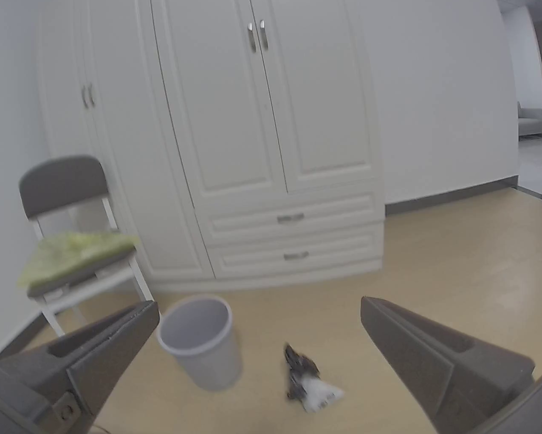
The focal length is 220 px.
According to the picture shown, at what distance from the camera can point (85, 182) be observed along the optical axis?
0.75 metres

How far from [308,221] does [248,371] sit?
59.5 cm

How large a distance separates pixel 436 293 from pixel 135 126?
142.5 centimetres

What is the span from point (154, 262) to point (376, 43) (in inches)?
71.08

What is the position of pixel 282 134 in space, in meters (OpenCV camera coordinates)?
(0.045, -0.305, 0.780)

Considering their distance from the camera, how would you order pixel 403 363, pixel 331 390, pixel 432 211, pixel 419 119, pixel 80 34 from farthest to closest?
1. pixel 432 211
2. pixel 419 119
3. pixel 80 34
4. pixel 331 390
5. pixel 403 363

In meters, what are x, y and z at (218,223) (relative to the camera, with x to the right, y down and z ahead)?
(-0.224, 0.031, 0.926)

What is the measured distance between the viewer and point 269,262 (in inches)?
39.15

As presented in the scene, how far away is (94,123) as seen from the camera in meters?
0.76

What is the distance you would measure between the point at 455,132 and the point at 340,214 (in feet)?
4.02

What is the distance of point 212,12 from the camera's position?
1.954 ft

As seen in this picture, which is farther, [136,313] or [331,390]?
[331,390]

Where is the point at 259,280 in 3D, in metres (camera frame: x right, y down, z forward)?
(-0.051, 0.301, 1.038)

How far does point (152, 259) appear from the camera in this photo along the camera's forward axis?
102.3 centimetres

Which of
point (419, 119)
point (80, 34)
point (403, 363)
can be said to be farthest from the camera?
point (419, 119)

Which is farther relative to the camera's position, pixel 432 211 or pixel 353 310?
pixel 432 211

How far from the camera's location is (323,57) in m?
0.67

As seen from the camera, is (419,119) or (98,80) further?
(419,119)

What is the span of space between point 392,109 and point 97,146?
168.0cm

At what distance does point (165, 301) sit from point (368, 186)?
1104mm

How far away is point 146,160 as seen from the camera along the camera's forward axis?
82.8cm

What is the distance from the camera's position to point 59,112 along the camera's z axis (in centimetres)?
73.0

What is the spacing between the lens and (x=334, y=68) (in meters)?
0.68
